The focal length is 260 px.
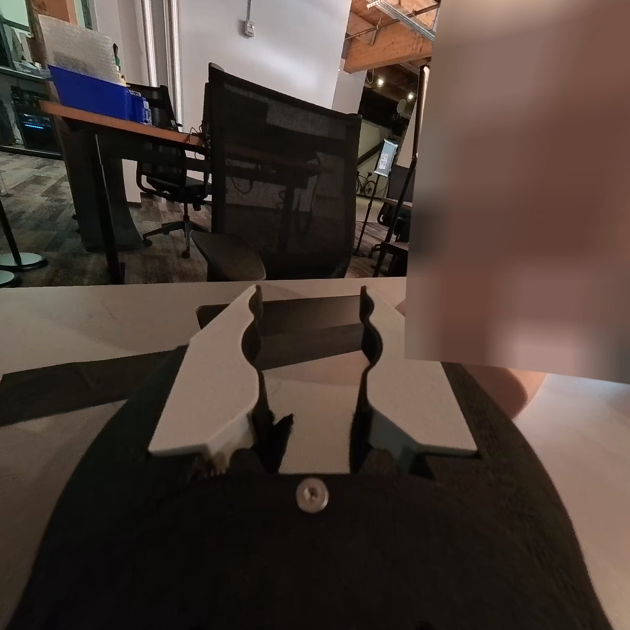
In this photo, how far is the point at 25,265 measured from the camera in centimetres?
151.5

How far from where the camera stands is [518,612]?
1.49 inches

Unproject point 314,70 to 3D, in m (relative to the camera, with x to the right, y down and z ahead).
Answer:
(-0.007, -3.475, 3.755)

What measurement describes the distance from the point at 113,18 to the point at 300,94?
2.226 metres

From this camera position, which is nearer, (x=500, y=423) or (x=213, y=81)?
(x=500, y=423)

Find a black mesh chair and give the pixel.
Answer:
(283, 177)

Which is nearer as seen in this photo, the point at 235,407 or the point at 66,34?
the point at 235,407

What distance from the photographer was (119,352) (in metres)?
0.220

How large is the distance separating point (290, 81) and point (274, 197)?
4168 millimetres

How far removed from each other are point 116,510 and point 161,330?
23.1 cm

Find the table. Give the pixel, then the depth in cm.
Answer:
(68, 327), 23.3 cm

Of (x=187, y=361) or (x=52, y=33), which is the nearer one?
(x=187, y=361)

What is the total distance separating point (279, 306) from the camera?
0.341 m

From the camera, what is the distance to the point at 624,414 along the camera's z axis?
0.286m

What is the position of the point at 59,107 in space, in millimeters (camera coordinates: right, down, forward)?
(-848, -687, 876)

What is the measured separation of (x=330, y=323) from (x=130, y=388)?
0.692 feet

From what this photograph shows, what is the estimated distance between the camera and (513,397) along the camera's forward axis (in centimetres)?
22.8

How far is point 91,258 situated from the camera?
1.802 metres

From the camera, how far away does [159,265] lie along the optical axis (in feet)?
6.323
